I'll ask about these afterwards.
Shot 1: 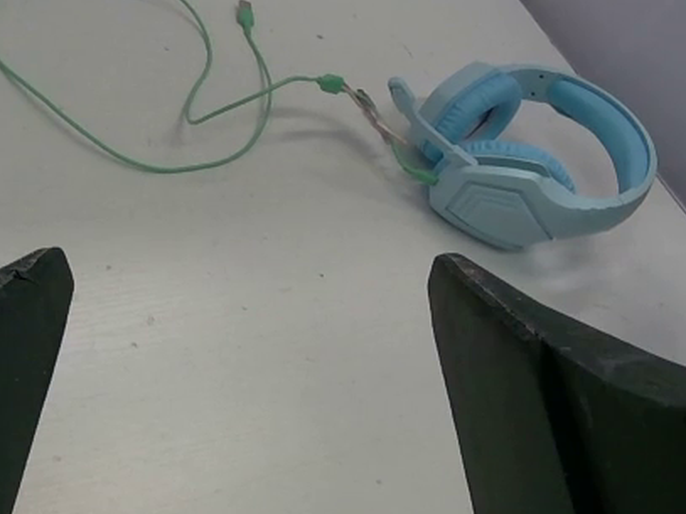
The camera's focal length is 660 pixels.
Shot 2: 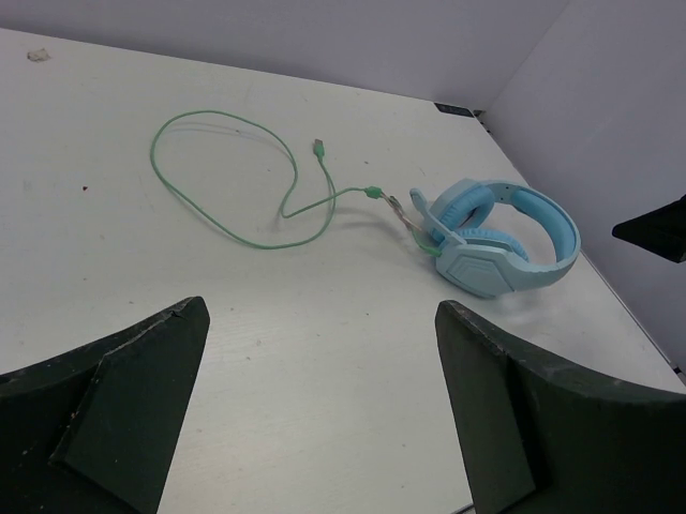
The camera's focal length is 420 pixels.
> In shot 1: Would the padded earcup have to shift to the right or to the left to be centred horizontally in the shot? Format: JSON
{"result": "left"}
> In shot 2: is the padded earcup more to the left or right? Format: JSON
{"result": "right"}
